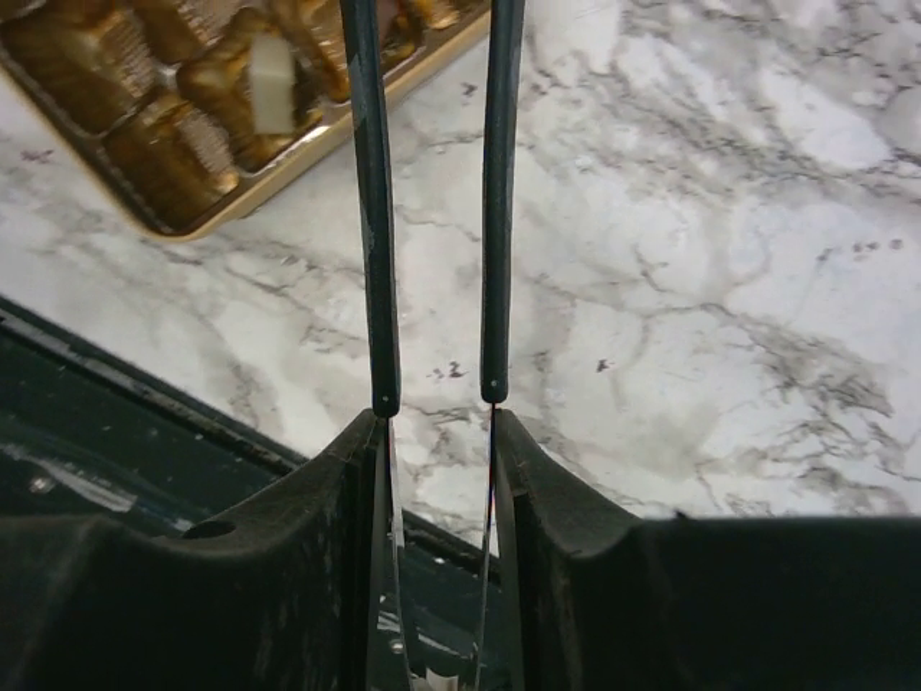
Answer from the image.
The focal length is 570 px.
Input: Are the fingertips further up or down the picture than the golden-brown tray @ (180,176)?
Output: down
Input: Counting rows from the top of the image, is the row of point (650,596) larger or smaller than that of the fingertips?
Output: larger
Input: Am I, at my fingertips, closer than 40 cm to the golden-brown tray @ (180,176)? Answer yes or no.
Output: yes
